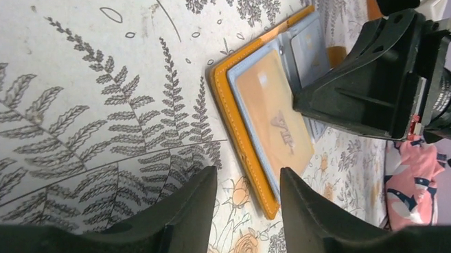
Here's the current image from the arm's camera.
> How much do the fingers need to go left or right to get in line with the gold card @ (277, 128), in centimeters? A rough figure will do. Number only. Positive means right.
2
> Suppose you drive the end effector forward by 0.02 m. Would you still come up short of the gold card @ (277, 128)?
Yes
